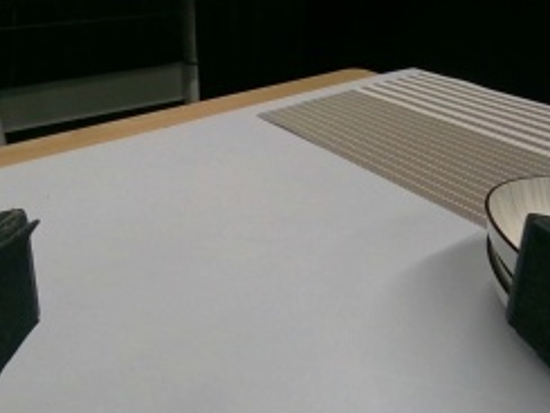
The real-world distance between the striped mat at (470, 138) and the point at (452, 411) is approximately 13.0 inches.
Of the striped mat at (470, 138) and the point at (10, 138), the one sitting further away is the point at (10, 138).
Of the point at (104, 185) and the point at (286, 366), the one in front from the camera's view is the point at (286, 366).
